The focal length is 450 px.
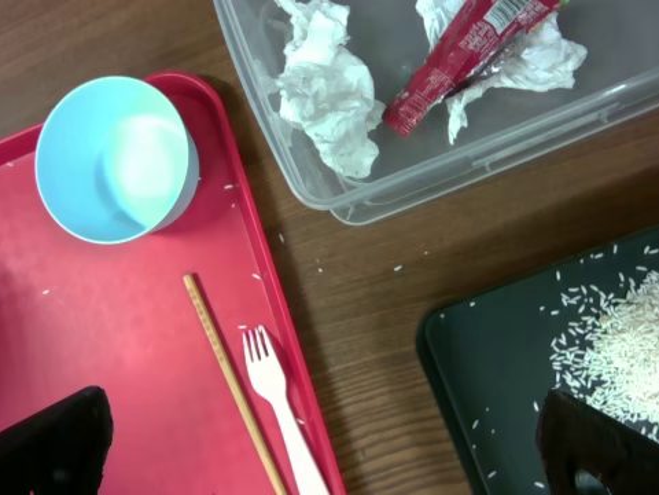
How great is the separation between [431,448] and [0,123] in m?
0.442

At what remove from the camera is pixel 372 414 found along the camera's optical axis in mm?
326

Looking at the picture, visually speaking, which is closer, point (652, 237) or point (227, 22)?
point (227, 22)

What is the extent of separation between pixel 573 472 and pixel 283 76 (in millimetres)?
287

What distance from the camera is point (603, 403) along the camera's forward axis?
303mm

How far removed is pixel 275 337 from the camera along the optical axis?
33.6 cm

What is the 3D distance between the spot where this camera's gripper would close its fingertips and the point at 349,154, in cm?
23.3

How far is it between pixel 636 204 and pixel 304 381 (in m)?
0.265

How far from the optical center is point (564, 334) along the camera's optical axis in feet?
1.013

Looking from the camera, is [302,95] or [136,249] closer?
[302,95]

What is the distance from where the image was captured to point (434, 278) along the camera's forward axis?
32.4 cm

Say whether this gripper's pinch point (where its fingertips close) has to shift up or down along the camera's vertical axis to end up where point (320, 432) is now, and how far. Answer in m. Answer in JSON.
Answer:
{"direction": "down", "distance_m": 0.100}

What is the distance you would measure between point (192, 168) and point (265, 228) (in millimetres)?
69

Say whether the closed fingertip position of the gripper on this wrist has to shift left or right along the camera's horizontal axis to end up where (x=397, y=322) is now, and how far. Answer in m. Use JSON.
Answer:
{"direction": "right", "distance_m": 0.051}

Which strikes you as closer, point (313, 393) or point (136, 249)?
point (313, 393)

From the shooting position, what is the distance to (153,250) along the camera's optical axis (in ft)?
1.159

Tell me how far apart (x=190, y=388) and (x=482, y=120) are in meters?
0.298

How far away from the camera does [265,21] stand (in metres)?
0.338

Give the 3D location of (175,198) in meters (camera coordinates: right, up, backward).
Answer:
(-0.105, 0.033, -0.301)

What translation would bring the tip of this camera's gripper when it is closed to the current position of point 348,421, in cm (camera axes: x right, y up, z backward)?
(1.5, -9.3, -23.3)

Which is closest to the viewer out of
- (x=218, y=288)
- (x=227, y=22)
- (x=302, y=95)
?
(x=227, y=22)

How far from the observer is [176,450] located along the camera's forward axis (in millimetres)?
344

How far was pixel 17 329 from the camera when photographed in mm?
368

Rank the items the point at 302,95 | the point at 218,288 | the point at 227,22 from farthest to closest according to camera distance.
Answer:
the point at 218,288, the point at 302,95, the point at 227,22

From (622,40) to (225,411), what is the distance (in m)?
0.392

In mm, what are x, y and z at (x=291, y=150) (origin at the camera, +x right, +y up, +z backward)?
(-27, 68, -314)

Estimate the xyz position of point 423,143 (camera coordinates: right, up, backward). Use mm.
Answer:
(68, 75, -324)
